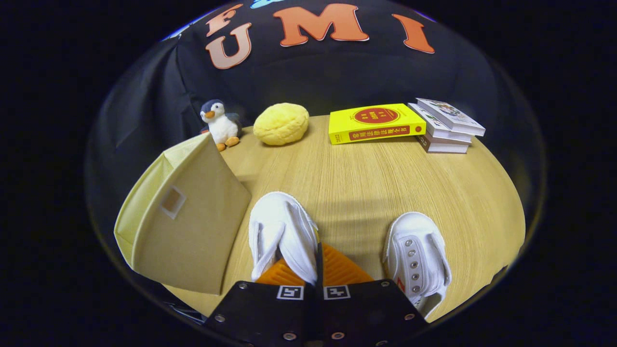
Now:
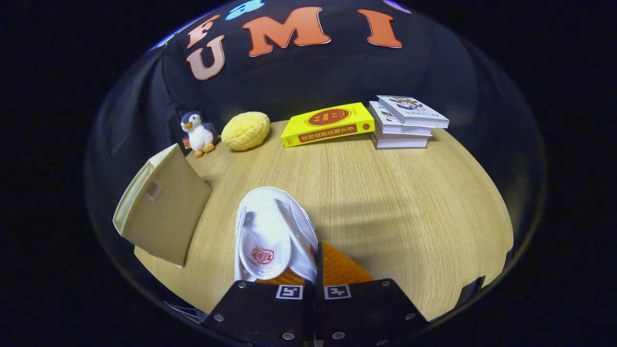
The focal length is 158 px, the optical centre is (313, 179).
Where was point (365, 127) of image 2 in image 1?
[417, 129]
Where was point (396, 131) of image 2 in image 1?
[444, 136]
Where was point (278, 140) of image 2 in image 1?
[321, 136]
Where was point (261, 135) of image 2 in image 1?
[302, 129]
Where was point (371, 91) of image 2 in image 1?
[405, 92]
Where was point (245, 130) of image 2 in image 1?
[286, 122]
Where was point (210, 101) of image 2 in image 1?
[231, 92]
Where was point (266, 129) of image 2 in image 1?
[307, 123]
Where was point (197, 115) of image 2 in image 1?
[221, 104]
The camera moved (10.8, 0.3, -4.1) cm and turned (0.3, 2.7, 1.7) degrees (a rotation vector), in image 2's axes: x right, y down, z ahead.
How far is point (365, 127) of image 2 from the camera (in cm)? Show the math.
Match in image 1: (417, 129)
Lens distortion: too large to triangulate
Depth ≈ 37.6 cm
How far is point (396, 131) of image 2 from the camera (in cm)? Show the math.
Match in image 1: (444, 136)
Lens distortion: too large to triangulate
Depth ≈ 34.4 cm
